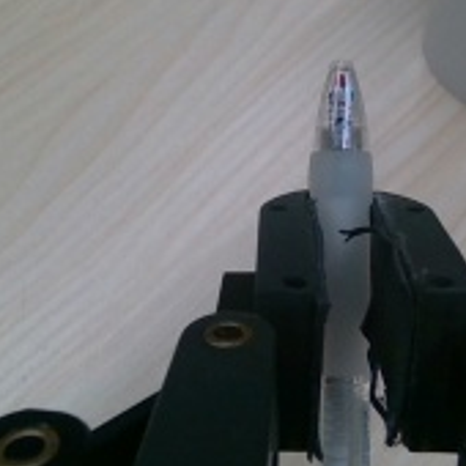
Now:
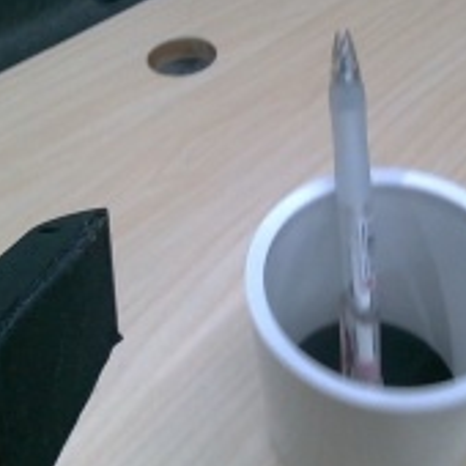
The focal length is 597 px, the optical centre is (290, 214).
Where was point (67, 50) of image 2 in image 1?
out of view
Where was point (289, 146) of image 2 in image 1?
out of view
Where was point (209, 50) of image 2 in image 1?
out of view
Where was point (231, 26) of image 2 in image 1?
out of view
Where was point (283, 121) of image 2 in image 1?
out of view
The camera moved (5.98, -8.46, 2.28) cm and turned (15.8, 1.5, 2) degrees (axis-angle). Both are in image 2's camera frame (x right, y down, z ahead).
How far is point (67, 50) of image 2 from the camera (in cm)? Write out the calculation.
Same point in image 1: out of view, so can't triangulate
Estimated depth ~ 43.8 cm
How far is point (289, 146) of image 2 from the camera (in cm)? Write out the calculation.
Same point in image 1: out of view, so can't triangulate
Estimated depth ~ 35.8 cm
